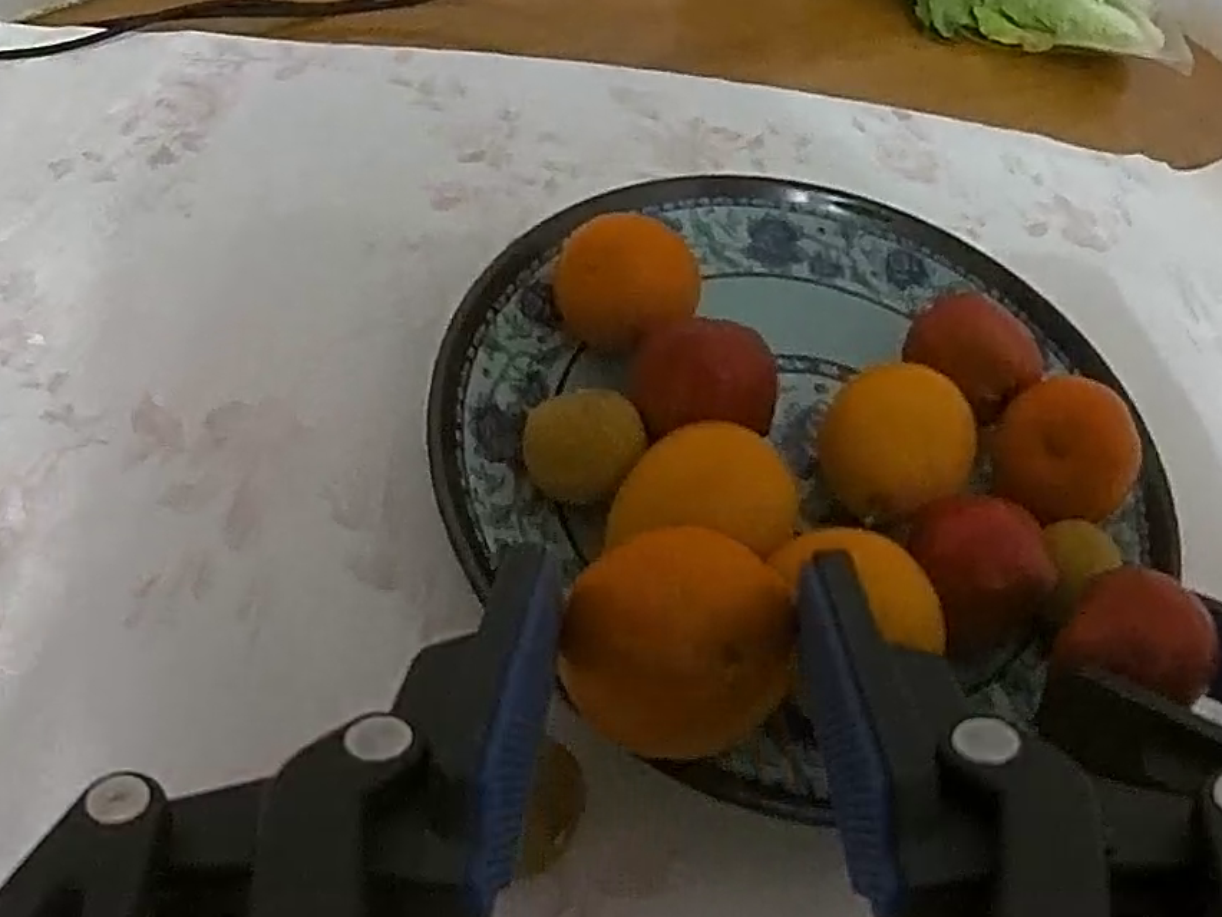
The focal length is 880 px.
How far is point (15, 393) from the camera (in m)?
0.17
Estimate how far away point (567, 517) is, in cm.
17.3
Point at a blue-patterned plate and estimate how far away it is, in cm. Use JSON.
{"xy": [822, 269], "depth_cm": 24.5}
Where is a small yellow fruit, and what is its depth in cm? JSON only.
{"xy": [583, 438], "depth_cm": 16.8}
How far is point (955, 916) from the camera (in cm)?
6.5
